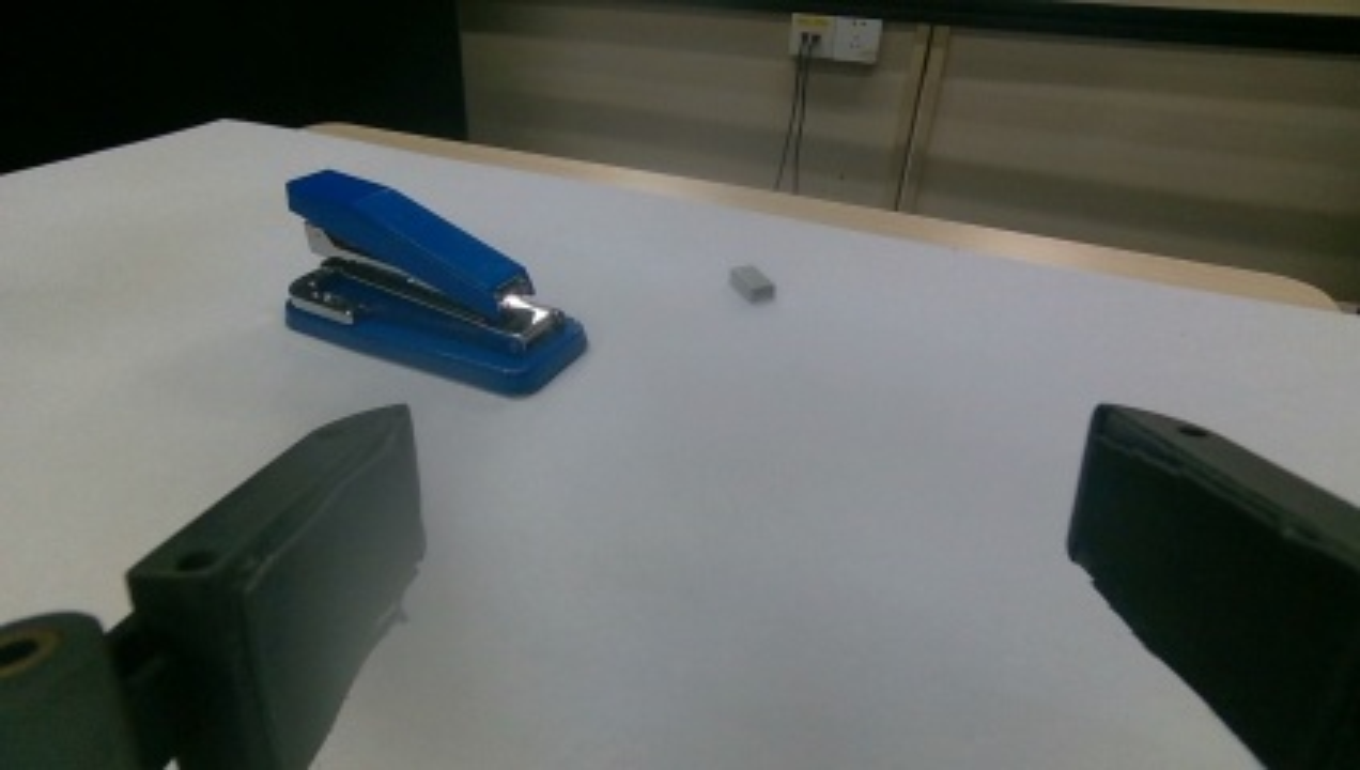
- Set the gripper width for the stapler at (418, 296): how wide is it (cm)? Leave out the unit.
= 5.7
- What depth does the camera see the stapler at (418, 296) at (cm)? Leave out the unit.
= 28.1
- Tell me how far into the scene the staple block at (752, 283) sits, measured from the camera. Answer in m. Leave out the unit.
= 0.331
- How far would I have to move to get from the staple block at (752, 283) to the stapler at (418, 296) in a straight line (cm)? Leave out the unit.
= 14.9
